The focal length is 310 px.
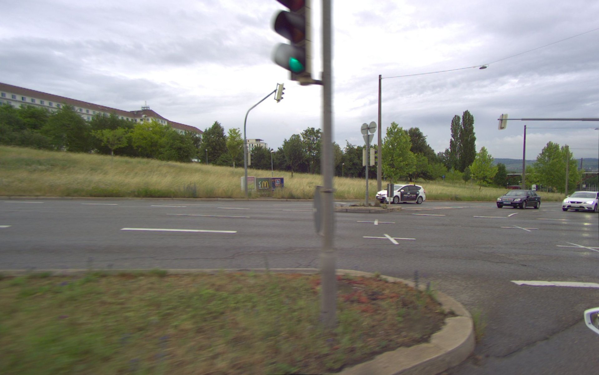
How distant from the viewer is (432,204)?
69.3 ft

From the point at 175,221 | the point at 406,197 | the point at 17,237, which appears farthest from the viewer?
the point at 406,197

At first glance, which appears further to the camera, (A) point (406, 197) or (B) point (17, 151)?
(B) point (17, 151)

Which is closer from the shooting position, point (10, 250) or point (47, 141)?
point (10, 250)

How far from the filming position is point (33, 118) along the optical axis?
65736 mm

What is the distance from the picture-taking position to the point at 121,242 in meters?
6.22

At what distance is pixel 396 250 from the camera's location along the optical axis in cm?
663

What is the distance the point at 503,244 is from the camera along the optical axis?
794 centimetres

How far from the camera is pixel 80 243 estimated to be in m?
6.03

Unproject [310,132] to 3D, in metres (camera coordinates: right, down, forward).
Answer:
(2.21, -13.12, 73.70)

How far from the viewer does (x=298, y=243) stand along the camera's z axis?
678cm

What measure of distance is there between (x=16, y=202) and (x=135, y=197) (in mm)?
5727

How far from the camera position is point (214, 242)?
22.3 ft

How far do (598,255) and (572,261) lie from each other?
127 centimetres

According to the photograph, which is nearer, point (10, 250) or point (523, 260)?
point (10, 250)

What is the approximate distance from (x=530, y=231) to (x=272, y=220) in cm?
871

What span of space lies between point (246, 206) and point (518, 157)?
4820 centimetres

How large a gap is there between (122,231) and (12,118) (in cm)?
7767

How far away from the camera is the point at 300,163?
73.9m

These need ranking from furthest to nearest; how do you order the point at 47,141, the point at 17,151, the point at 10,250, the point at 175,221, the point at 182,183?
the point at 47,141
the point at 17,151
the point at 182,183
the point at 175,221
the point at 10,250

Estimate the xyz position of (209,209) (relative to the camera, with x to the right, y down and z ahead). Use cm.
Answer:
(-371, 78, 1234)

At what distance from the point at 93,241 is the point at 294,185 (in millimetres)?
20331

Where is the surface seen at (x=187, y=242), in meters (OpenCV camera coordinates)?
(-2.44, 1.08, 6.55)
